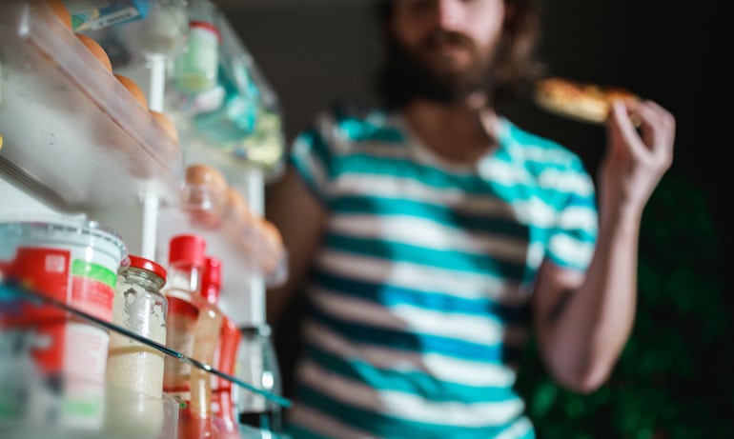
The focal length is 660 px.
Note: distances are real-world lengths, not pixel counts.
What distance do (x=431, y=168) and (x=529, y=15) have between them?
0.55m

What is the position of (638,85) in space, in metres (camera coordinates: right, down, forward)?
(0.92, -0.46, 2.24)

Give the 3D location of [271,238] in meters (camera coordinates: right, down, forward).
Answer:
(-0.15, 0.03, 1.00)

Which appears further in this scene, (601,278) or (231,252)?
(601,278)

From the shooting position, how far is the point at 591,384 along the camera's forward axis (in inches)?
50.7

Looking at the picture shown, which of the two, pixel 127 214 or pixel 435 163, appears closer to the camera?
pixel 127 214

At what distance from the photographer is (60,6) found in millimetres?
522

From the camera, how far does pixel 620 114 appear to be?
3.35 feet

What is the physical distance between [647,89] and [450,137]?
115cm

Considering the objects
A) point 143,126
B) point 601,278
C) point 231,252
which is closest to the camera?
point 143,126

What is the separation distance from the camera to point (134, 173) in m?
0.65

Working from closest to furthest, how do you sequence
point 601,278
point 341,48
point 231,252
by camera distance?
point 231,252
point 601,278
point 341,48

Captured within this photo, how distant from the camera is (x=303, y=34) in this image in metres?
2.67

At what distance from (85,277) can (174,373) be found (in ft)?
0.71

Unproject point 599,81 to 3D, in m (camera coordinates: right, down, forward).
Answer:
(0.82, -0.49, 2.32)

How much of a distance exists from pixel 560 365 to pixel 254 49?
188 cm

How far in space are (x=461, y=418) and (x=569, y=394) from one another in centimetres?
84

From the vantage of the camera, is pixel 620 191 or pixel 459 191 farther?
pixel 459 191

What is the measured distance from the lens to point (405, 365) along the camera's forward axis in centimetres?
117

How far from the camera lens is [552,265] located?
1.27 m

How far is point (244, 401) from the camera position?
89cm

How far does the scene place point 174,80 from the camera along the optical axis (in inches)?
32.4

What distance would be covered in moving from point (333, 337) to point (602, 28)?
5.34 feet
